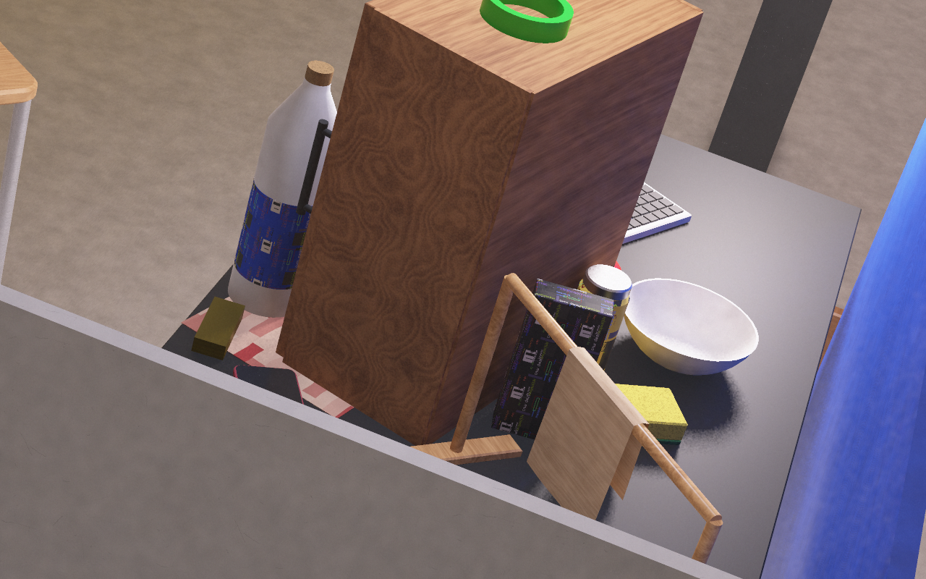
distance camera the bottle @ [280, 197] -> The camera is 233 cm from the bottle @ [280, 197].
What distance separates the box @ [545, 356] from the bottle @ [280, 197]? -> Roughly 35 cm.
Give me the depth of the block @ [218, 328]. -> Somewhere near 234 cm.
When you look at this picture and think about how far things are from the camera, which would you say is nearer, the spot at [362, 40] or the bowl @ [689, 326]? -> The spot at [362, 40], by the look of it.
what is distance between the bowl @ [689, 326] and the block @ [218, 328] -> roughly 64 cm
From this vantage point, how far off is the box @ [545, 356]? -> It's roughly 229 cm from the lens.
